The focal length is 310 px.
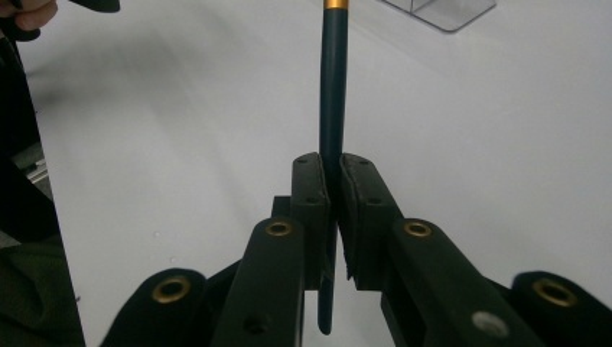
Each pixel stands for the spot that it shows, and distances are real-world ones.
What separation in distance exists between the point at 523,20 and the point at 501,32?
0.071 ft

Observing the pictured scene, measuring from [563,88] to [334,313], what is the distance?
0.205 meters

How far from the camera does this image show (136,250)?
189mm

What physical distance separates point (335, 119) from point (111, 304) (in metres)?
0.170

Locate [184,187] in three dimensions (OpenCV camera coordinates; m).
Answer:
(-0.081, 0.009, 0.209)

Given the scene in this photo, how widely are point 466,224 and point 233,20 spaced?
0.277 meters

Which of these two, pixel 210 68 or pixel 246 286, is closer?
pixel 246 286

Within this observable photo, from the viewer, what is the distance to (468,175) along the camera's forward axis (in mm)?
182

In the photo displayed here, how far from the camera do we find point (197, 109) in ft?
0.812

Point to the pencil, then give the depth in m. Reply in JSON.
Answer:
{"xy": [334, 86], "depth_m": 0.081}

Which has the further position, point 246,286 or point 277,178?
point 277,178

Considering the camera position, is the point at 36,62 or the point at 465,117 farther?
the point at 36,62

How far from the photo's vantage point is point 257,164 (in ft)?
0.688

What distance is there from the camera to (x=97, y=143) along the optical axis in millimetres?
242

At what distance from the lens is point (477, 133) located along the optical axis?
0.644ft

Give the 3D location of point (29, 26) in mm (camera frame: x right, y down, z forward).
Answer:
(-197, -105, 224)

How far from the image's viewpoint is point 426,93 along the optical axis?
221 mm

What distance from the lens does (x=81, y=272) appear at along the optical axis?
0.186 meters
